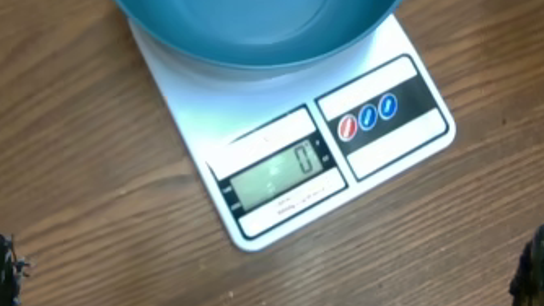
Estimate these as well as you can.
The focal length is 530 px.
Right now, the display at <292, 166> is 22 cm from the gripper tips.
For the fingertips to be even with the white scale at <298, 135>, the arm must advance 20 cm.
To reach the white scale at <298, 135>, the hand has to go right.
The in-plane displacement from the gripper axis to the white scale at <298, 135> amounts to 2 cm right and 10 cm down.
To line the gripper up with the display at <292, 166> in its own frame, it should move 1 cm right and 11 cm down.
